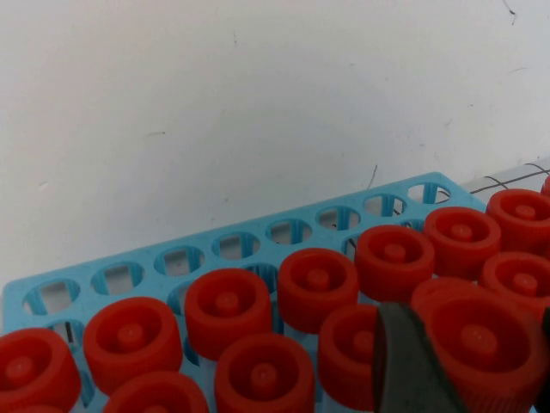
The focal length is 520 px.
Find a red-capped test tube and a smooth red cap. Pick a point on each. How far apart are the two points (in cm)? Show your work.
Red-capped test tube: pixel (228, 305), depth: about 16.9 cm
Smooth red cap: pixel (131, 340), depth: about 15.9 cm
Offset in the image plane: about 3.0 cm
Depth offset = 16.9 - 15.9 = 1.0 cm
Distance = sqrt(offset in the image plane^2 + depth offset^2) = sqrt(3.0^2 + 1.0^2) = 3.2 cm
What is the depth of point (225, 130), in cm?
32.0
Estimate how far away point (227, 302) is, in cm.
17.0
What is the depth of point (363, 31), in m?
0.326
